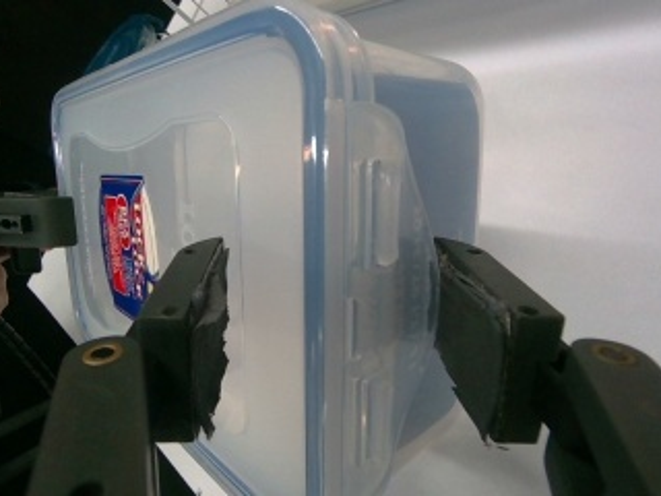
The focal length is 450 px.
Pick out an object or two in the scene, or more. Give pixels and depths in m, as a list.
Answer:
- container (195,156): 0.124 m

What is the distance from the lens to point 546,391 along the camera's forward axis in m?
0.074

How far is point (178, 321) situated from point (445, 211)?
76mm

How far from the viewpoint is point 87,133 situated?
204mm

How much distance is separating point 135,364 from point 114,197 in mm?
151

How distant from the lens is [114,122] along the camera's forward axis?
7.09 inches

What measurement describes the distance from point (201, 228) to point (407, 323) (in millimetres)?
67

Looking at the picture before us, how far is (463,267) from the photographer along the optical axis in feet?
0.298

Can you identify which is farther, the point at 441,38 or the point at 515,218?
the point at 441,38

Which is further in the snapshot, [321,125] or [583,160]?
[583,160]

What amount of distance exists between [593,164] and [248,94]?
0.449 ft

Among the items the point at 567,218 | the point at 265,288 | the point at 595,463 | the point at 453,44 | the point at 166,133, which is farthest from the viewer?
the point at 453,44

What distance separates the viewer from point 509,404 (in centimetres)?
7.7

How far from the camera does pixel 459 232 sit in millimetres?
129

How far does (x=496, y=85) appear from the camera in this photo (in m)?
0.209

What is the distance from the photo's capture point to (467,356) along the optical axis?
0.086m

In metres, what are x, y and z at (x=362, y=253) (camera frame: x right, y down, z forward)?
(0.005, 0.001, 0.081)

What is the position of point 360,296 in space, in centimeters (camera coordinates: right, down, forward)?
(0.5, 0.9, 8.2)
